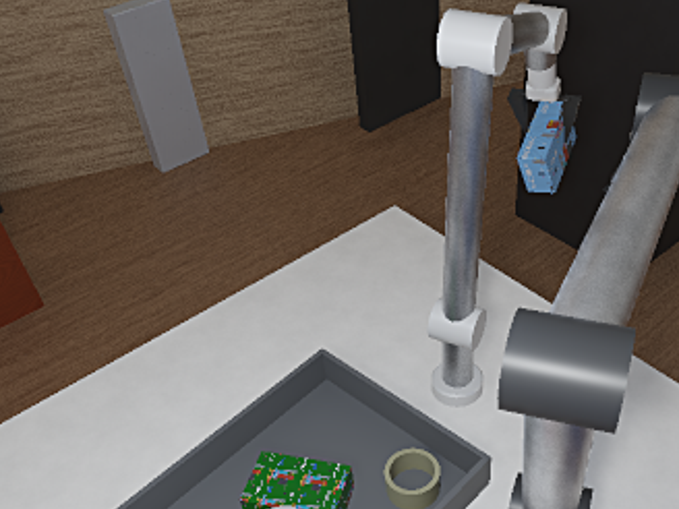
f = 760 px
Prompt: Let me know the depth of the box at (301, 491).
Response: 1.21 m

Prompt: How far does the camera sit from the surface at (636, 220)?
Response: 0.83 m

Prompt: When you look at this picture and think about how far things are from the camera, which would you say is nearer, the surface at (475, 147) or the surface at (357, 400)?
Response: the surface at (475, 147)

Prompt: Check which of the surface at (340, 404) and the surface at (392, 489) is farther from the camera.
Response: the surface at (340, 404)

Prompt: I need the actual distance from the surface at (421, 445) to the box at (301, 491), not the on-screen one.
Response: 0.24 m

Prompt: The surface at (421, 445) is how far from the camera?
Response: 1.32 m

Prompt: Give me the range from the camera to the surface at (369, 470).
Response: 1.30 m

